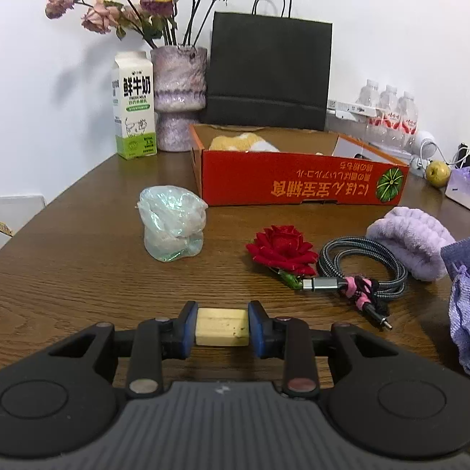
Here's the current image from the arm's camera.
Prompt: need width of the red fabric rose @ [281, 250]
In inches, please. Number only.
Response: 2.2

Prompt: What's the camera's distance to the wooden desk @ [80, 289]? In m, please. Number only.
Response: 0.195

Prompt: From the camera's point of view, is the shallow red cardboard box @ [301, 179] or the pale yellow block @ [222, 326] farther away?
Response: shallow red cardboard box

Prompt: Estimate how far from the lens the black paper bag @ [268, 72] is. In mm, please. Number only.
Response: 468

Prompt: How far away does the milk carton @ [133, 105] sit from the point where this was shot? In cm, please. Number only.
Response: 46.6

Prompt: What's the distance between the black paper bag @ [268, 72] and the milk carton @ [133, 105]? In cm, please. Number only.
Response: 28.0

